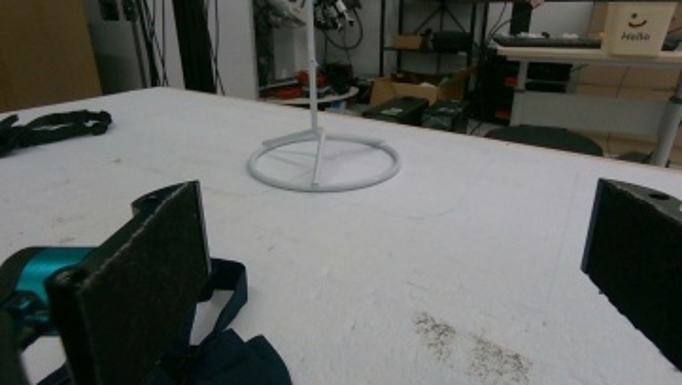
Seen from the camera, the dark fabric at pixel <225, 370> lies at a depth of 153mm.
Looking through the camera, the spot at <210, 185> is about 333mm away.
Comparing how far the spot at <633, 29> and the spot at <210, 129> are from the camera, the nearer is the spot at <210, 129>.
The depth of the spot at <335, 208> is 294mm.
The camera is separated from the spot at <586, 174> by 340mm.
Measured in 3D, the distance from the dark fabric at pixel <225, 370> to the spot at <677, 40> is 1707mm.
